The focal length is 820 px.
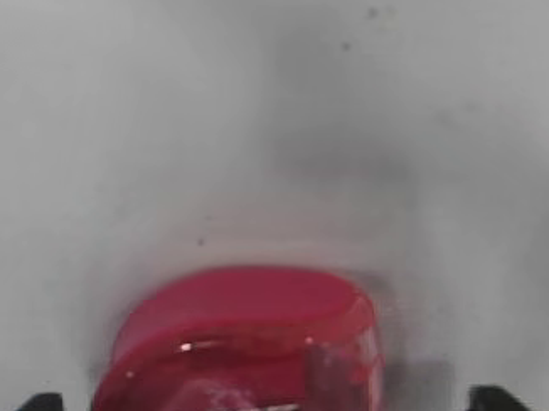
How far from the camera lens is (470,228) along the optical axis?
0.119m

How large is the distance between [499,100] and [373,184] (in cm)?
2.0

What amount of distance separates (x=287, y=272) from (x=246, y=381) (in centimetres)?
1.7

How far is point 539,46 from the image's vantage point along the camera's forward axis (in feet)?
0.364

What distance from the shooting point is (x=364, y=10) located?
0.360 feet

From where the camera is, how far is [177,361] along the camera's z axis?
0.108m

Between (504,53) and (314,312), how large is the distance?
0.140 feet

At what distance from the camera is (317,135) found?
11.5 centimetres

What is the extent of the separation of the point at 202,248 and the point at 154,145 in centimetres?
1.7

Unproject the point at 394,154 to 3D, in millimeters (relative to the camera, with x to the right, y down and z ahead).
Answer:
(17, -7, 116)

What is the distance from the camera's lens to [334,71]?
112 mm

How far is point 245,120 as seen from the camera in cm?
11.5

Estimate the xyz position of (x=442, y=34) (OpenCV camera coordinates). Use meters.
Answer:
(0.022, -0.022, 0.111)

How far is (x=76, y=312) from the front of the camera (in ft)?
0.410
